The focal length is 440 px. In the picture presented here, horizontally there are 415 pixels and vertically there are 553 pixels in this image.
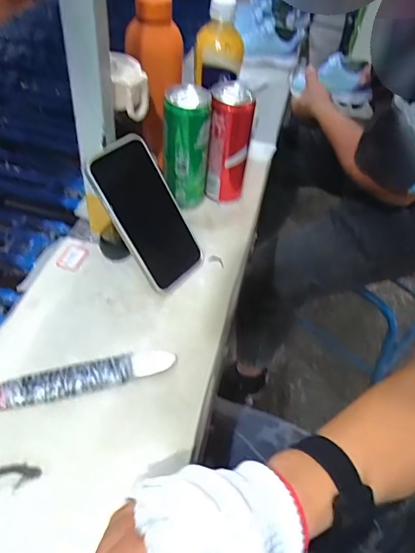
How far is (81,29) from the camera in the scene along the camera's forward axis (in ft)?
1.246

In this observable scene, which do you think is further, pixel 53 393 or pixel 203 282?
pixel 203 282

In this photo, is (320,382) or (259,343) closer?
(259,343)

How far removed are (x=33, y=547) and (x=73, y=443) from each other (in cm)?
7.8

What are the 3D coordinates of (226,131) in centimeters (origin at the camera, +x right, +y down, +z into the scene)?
(2.3, -17.5, 53.0)

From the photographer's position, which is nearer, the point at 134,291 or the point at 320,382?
the point at 134,291

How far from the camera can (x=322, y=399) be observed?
1.232 metres

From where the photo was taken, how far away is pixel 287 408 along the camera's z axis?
1213 mm

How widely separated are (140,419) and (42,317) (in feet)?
0.507

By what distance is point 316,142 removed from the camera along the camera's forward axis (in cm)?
105.5

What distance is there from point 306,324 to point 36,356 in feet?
3.358

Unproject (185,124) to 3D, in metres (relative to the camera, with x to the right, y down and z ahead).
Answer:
(-0.025, -0.174, 0.504)

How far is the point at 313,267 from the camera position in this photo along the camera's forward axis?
805mm

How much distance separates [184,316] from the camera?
1.552 feet

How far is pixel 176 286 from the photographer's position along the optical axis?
1.614 ft

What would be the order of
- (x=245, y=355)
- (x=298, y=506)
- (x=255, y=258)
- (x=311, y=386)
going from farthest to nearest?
1. (x=311, y=386)
2. (x=245, y=355)
3. (x=255, y=258)
4. (x=298, y=506)

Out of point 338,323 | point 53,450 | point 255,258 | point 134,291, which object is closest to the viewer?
point 53,450

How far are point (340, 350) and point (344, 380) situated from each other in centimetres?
10.8

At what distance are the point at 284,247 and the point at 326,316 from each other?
0.777 meters

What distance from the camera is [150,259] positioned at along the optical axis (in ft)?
1.566

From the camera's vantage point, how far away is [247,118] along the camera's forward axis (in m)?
0.529

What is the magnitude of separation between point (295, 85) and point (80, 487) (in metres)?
0.883

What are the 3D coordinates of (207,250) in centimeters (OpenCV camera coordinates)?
(0.0, -3.1, 53.6)
